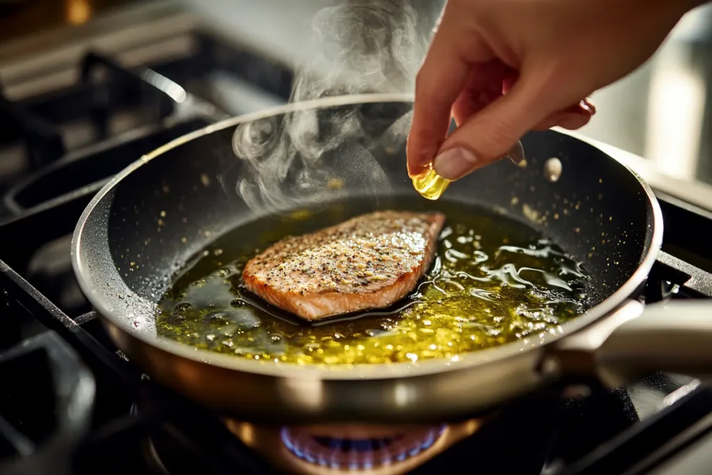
Give me the longest visible dimension of the black nonstick pan interior.
0.309 m.
